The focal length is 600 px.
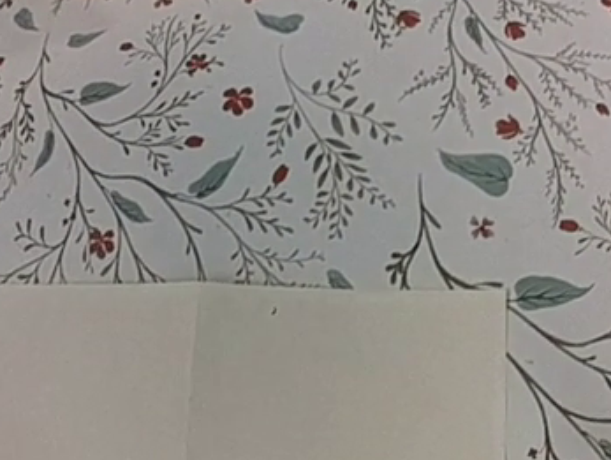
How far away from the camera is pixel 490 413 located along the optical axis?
22.1 centimetres

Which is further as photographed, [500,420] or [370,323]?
[370,323]

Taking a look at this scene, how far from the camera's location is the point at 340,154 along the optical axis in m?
0.270

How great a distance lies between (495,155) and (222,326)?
141 mm

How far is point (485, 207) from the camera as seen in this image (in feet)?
0.814

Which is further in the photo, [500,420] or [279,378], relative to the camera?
[279,378]

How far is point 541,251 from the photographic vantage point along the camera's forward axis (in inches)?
9.32

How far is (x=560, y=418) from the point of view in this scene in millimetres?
214

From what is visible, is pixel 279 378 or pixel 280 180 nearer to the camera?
pixel 279 378

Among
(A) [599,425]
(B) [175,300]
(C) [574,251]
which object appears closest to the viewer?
(A) [599,425]

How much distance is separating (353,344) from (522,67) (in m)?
0.151

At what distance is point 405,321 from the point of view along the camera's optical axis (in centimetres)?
24.0

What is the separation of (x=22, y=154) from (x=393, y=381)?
237mm

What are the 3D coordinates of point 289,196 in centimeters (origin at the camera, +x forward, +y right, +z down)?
(26.9, -0.7, -1.5)

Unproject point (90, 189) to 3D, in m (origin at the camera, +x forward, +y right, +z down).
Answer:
(0.295, -0.110, -0.022)

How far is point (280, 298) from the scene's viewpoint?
0.836ft

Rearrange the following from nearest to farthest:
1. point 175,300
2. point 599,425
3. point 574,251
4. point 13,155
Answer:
1. point 599,425
2. point 574,251
3. point 175,300
4. point 13,155

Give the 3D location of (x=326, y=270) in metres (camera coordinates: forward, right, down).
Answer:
(0.255, 0.009, 0.017)

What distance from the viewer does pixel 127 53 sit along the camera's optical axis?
31.9 cm

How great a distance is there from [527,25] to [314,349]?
186mm

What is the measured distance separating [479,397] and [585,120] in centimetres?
13.4

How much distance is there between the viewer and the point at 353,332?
0.244 meters

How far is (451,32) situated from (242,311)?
16.6 centimetres
